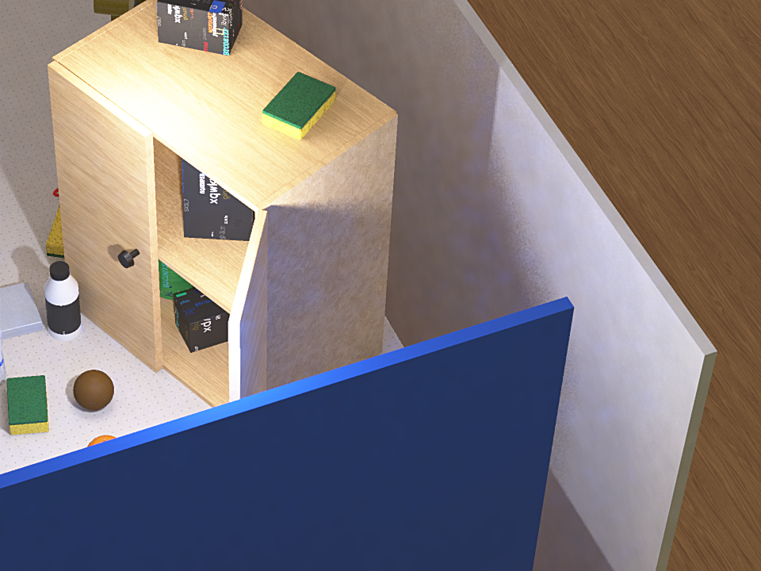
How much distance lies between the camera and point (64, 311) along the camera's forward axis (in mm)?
3451

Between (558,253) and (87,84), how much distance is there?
0.783m

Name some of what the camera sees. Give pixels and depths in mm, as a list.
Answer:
- ball [93, 389]: 3367 mm
- bottle [62, 303]: 3437 mm

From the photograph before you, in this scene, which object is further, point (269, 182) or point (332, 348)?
point (332, 348)

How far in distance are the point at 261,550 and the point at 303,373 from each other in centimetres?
45.4

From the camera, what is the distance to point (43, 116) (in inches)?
151.24

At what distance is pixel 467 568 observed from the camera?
3211mm

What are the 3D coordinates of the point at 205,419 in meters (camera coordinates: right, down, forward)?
(-0.212, 0.162, 2.719)

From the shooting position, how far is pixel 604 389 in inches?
135.41

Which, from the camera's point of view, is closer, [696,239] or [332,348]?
[332,348]

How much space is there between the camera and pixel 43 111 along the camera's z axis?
384.9cm

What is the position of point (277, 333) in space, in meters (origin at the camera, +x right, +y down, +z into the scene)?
(-0.149, 0.069, 3.226)

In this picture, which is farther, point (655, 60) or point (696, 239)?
point (655, 60)

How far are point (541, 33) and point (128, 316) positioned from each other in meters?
1.916

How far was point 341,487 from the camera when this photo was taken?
293.3cm

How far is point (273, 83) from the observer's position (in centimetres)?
317.5

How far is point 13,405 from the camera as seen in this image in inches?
132.73

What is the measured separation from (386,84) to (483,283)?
424 mm
